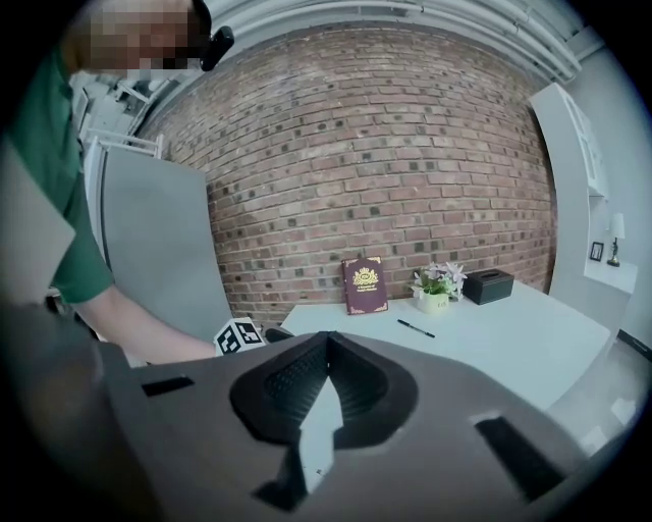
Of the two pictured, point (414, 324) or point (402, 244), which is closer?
point (414, 324)

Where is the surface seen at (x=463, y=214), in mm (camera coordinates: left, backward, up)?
(-613, -559, 189)

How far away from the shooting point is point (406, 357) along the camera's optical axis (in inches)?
2.59

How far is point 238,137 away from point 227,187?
0.912 feet

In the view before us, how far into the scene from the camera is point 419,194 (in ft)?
1.889

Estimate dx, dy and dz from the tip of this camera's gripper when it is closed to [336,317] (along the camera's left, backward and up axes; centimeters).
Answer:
(-3.9, -49.0, -19.6)

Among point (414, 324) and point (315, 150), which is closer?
point (414, 324)

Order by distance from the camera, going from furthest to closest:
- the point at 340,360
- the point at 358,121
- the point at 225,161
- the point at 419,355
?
the point at 225,161
the point at 358,121
the point at 340,360
the point at 419,355

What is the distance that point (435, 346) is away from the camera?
353 millimetres

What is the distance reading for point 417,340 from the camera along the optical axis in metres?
0.397

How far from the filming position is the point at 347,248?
0.663 meters

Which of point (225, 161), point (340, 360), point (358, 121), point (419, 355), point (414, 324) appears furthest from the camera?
point (225, 161)

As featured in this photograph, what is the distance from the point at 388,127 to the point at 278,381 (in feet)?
2.726

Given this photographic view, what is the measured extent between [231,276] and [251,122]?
842 millimetres

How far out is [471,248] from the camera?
579 millimetres

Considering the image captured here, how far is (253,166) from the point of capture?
646 mm

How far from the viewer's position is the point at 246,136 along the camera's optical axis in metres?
0.618

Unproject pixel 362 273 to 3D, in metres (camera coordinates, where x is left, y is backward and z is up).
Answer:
(-0.134, -0.603, -0.071)

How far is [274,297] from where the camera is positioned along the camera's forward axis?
2.502ft

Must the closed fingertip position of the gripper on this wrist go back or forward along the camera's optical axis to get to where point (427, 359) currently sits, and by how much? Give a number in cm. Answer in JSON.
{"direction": "back", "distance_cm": 4.6}

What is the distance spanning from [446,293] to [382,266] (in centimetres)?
25.8

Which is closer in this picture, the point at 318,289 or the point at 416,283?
the point at 416,283

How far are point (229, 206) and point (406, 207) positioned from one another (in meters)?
0.856

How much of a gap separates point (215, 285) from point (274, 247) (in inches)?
14.40

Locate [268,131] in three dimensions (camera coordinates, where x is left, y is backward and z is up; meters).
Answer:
(0.294, -0.601, 0.611)

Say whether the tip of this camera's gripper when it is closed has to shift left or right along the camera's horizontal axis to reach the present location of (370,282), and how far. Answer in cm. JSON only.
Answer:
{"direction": "right", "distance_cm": 17.1}

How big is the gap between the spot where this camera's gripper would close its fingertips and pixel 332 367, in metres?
0.030
